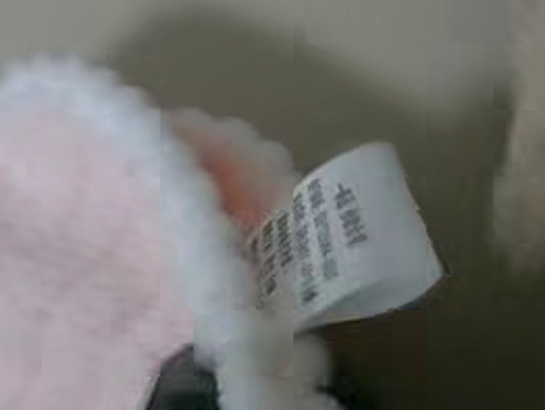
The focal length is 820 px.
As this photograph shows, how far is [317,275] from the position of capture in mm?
79

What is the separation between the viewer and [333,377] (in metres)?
0.071

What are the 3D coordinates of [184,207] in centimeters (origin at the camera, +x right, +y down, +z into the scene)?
(-0.9, 0.0, 8.2)

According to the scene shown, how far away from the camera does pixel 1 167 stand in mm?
125

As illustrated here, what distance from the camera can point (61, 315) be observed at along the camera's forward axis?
0.391 ft

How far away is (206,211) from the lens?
0.081m

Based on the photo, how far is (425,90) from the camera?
103mm

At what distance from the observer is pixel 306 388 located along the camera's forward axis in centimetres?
6.9

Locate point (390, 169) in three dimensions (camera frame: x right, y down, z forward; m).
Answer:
(0.011, -0.003, 0.081)

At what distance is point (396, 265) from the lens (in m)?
0.075

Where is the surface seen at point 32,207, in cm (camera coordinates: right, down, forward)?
(-3.7, 0.0, 12.2)

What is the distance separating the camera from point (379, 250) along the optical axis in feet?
0.250
